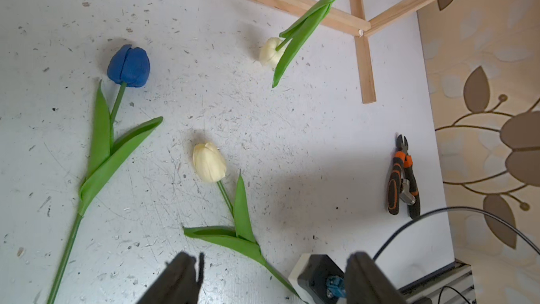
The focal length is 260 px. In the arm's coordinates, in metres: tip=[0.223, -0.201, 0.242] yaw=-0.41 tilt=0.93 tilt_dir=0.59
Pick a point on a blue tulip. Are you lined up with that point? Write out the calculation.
Blue tulip: at (129, 72)
Where the gripper would land if it went straight down: (143, 218)
Error right in the image ≈ -0.036 m
Error up in the image ≈ 0.135 m
Image right, in the arm's axes = (cos(yaw), sin(yaw)) = (cos(-0.41), sin(-0.41)) = (0.917, -0.399)
Image up, in the arm's axes = (-sin(yaw), cos(yaw)) = (0.399, 0.917)
Move = error right * image right + error up * image up = -0.036 * (0.917, -0.399) + 0.135 * (0.399, 0.917) = (0.021, 0.138) m
Goal = tip + move = (0.223, -0.201) + (0.021, 0.138) = (0.244, -0.063) m
Length of the move = sqrt(0.021^2 + 0.138^2) = 0.140 m
Lined up (within 0.02 m)? 0.140 >= 0.02, so no
